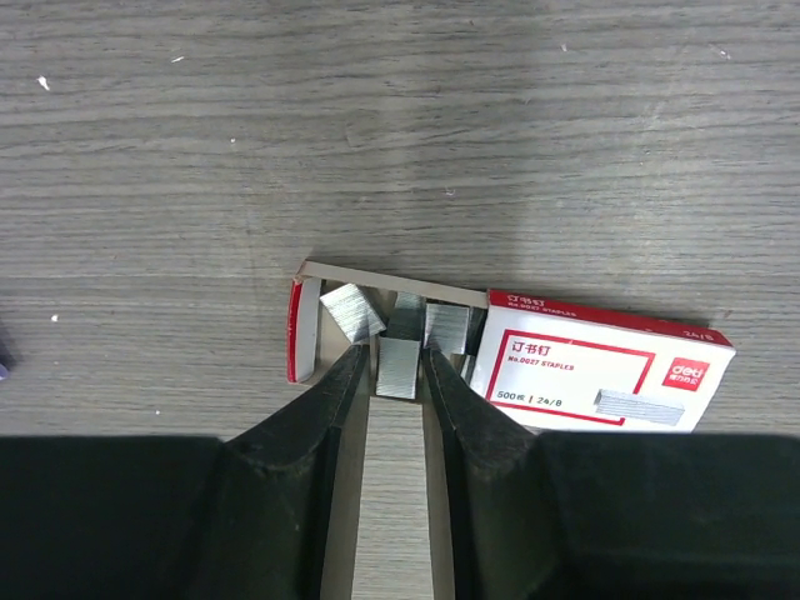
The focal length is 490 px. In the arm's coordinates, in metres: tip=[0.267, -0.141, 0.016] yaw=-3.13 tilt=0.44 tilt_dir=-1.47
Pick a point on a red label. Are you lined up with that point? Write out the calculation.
Red label: at (684, 375)
Where the gripper would land: (392, 357)
Offset right in the picture ≈ 0.083 m
Offset up in the picture ≈ 0.003 m
Picture right, in the arm's axes = (cos(yaw), sin(yaw)) = (cos(-3.13), sin(-3.13)) = (-1.000, -0.012)
Picture up, in the arm's axes = (-sin(yaw), cos(yaw)) = (0.012, -1.000)
Move = offset right × picture right + offset up × picture up = 0.083 × (-1.000, -0.012) + 0.003 × (0.012, -1.000) = (-0.083, -0.004) m
Goal = tip + move = (0.267, -0.141) + (-0.083, -0.004) = (0.184, -0.145) m
Distance to move = √((-0.083)² + (-0.004)²) = 0.083 m
Lined up (within 0.02 m)? 0.083 ≥ 0.02, so no
